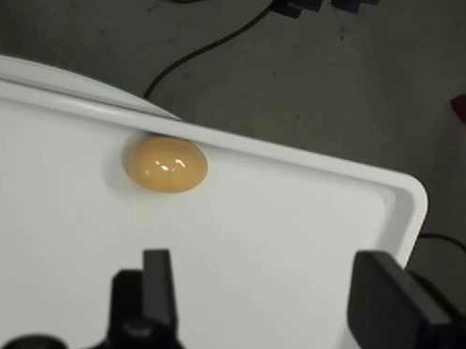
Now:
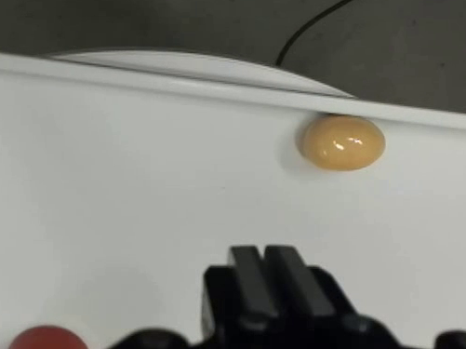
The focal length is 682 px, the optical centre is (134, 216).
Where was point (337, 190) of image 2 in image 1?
[162, 214]
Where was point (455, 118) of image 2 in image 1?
[275, 149]
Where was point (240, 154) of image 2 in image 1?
[64, 169]
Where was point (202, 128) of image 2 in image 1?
[25, 138]
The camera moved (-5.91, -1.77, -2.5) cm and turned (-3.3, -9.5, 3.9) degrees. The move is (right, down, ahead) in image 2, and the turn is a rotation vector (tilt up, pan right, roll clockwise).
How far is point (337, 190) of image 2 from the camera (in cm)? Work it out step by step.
In image 1: (162, 214)
Lens distortion: small
Without the rotation = (162, 214) rotated by (3.3, 9.5, -3.9) degrees = (276, 168)
Shift in x = 276 - 337 = -61 px
Pixels from centre = 276 - 134 = 142 px
Depth = (focal length · move right - pixels from centre · move ahead) / shift = (682 · (-5.91) - 142 · (-2.5)) / (-61) = (-4030.62 - (-355)) / (-61) = -3675.62 / (-61) = 60.3 cm
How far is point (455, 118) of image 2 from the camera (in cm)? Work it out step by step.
In image 1: (275, 149)
Lens distortion: small
Without the rotation = (275, 149) rotated by (3.3, 9.5, -3.9) degrees = (393, 91)
Shift in x = 393 - 455 = -62 px
Pixels from centre = 393 - 134 = 259 px
Depth = (focal length · move right - pixels from centre · move ahead) / shift = (682 · (-5.91) - 259 · (-2.5)) / (-62) = (-4030.62 - (-647.5)) / (-62) = -3383.12 / (-62) = 54.6 cm
